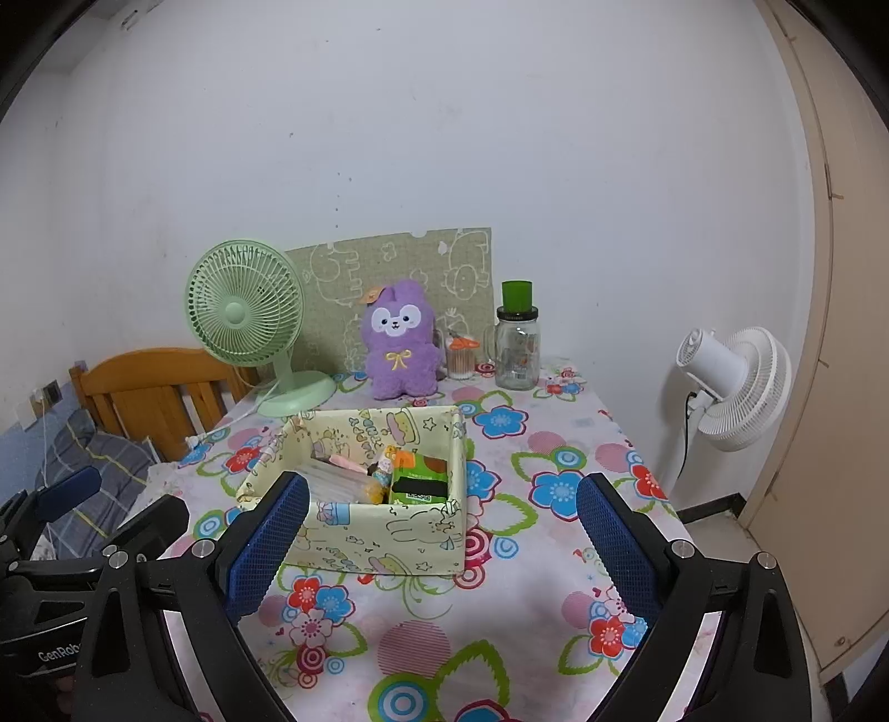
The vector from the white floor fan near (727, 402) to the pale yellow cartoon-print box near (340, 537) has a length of 0.738 meters.
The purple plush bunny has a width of 0.124 meters.
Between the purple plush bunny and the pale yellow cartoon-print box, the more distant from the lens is the purple plush bunny.
